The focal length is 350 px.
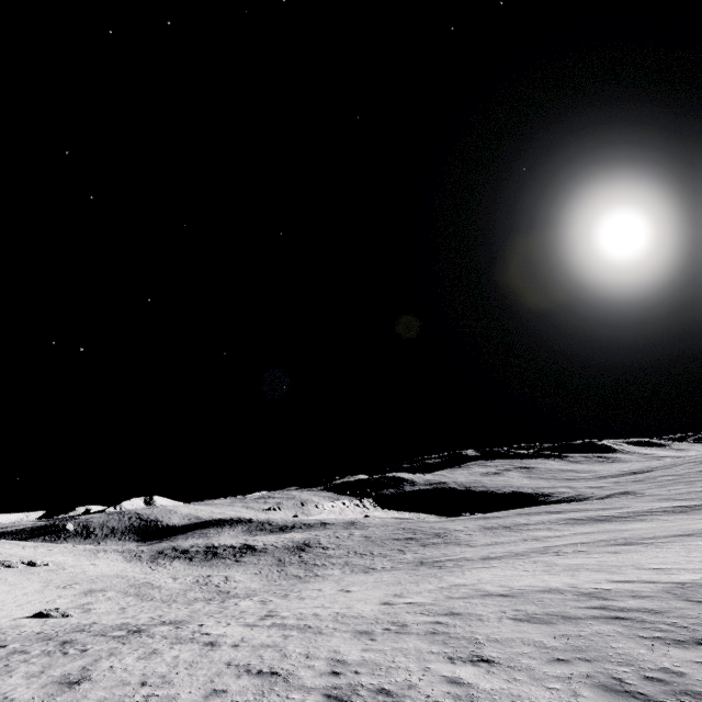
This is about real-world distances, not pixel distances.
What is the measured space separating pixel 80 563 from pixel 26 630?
38823mm

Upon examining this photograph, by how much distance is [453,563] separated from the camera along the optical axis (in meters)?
25.7

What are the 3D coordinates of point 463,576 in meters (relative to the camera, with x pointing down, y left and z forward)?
(11.74, -5.86, 18.28)

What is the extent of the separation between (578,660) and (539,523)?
52943 mm

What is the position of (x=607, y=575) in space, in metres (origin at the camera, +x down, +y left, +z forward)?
(8.47, -9.67, 13.26)

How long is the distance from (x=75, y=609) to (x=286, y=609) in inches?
692

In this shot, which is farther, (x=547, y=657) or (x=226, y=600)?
(x=226, y=600)

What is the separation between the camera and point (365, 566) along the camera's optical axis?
3391 centimetres

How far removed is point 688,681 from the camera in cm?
520

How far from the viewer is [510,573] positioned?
1691cm

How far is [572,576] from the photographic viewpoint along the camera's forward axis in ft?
45.8

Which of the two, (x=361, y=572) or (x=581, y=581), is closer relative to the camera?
(x=581, y=581)

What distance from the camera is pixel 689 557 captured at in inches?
568

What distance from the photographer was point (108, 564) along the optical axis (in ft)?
153

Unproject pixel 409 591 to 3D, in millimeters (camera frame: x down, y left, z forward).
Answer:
(10921, -2662, 15922)

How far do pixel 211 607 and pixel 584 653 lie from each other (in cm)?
2119

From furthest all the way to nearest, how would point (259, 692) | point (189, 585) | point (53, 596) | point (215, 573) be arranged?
point (215, 573) > point (189, 585) > point (53, 596) > point (259, 692)

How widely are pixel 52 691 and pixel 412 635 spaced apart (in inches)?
295

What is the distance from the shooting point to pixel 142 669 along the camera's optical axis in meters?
7.71

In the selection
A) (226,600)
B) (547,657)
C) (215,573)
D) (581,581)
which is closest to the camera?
(547,657)

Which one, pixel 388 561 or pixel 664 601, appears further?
pixel 388 561

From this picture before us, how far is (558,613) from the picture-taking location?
904 cm

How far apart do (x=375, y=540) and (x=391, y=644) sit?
47785 mm
